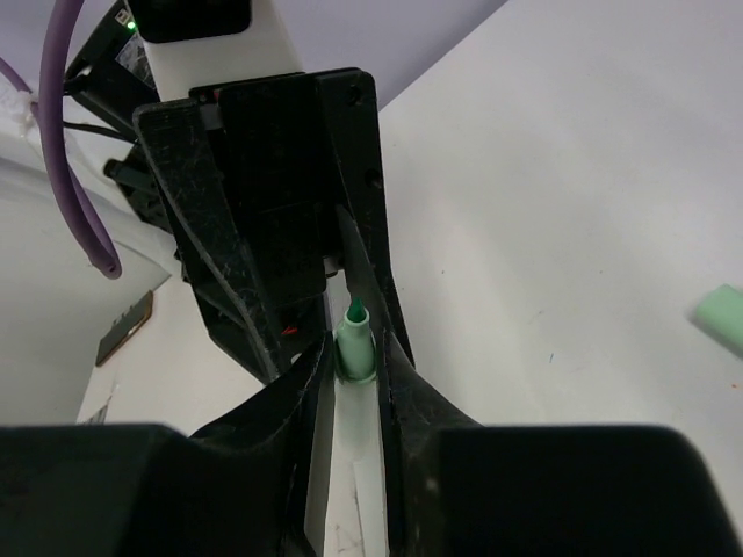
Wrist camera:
In the gripper's forward direction, the gap from the tips to the small green eraser at pixel (718,313) measures 6.6cm.
Seen from the wrist camera, the small green eraser at pixel (718,313) is offset from the fingertips by 19.6cm right.
